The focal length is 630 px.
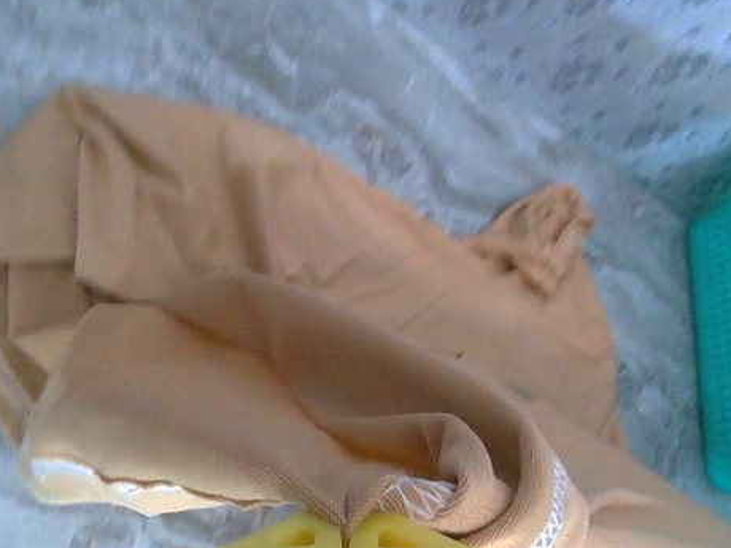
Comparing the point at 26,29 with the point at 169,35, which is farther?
the point at 169,35

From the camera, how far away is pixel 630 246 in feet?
2.056

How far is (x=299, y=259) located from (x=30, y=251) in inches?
5.96

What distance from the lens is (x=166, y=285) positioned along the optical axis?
0.319 meters

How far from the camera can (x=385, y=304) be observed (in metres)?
0.420

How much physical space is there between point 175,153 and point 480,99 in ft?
0.987

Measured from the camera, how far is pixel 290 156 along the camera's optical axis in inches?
15.73

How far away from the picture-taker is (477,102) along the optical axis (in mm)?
550

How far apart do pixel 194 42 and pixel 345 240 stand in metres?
0.157

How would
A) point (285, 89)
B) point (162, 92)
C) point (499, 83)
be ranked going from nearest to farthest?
point (162, 92) → point (285, 89) → point (499, 83)

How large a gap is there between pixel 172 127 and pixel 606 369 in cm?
39.9

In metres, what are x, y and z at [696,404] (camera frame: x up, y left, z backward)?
(-0.127, -0.322, -0.612)

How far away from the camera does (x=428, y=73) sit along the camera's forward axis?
1.715 ft

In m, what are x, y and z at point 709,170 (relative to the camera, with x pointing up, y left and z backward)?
(0.109, -0.365, -0.684)

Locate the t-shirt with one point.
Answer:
(296, 294)

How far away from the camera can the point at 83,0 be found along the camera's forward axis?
0.358m

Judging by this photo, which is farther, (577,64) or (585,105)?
(585,105)

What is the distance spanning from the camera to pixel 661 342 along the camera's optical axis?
608 mm
